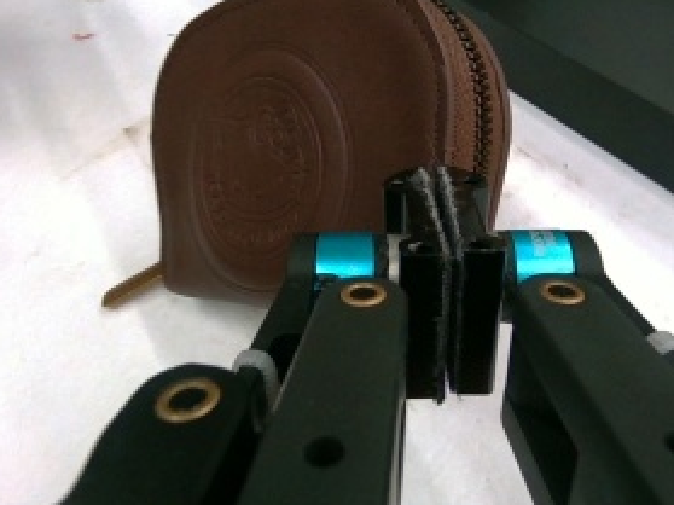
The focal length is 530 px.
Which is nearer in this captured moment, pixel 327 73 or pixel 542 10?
pixel 327 73

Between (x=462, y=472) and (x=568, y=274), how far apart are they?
7.6cm

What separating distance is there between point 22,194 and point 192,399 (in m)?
0.20

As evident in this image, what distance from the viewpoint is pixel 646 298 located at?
6.12 inches

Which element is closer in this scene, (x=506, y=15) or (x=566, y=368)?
(x=566, y=368)

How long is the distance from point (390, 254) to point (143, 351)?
112mm

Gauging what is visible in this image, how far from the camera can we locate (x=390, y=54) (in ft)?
0.36

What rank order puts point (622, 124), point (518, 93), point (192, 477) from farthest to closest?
point (518, 93), point (622, 124), point (192, 477)

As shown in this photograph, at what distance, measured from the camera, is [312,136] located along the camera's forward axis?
12.5 centimetres

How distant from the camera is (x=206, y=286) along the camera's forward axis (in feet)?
0.53

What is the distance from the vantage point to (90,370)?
173 millimetres

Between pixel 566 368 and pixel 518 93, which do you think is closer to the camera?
pixel 566 368

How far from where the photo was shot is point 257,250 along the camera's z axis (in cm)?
14.1

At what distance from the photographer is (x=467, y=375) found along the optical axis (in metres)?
0.09

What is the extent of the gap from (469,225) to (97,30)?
0.28 meters

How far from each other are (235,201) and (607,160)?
138 millimetres

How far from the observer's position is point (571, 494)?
62mm

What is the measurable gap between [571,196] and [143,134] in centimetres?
18.0

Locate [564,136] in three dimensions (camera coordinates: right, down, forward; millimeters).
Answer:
(90, -46, 199)

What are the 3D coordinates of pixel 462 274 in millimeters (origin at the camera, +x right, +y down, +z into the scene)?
(21, 4, 84)

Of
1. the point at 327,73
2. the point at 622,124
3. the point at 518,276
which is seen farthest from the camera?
the point at 622,124

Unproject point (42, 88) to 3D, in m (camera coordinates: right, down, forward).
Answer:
(-0.143, -0.080, 0.268)

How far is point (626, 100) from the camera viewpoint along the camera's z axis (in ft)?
0.56
